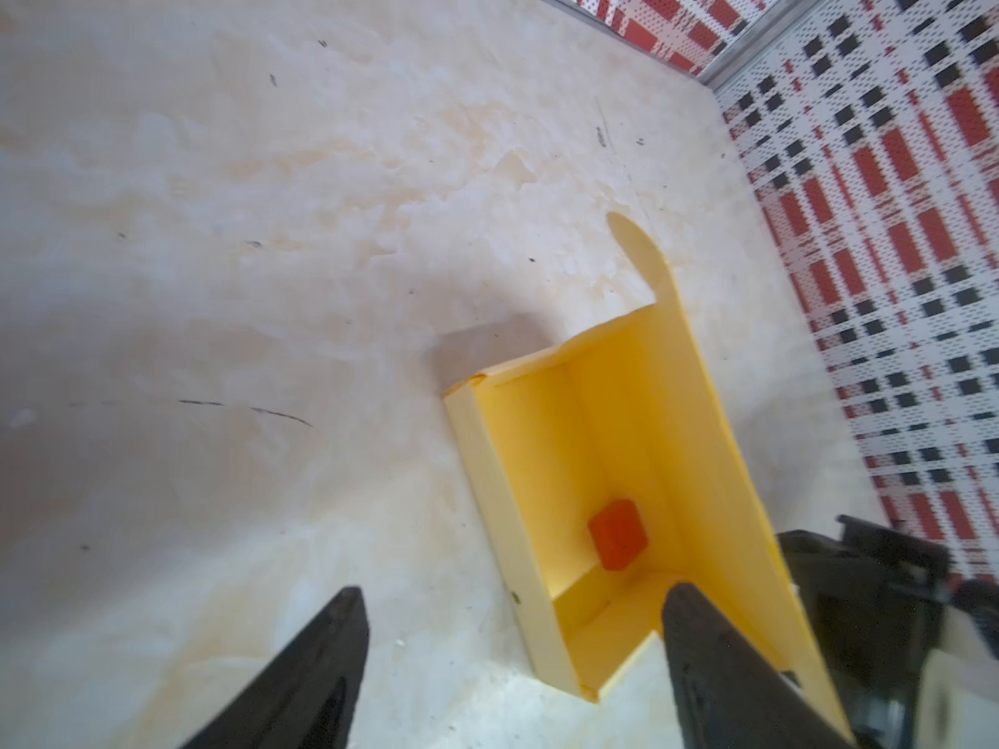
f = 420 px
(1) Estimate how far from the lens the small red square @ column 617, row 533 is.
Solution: about 26.5 cm
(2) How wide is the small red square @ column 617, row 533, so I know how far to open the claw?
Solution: about 3.6 cm
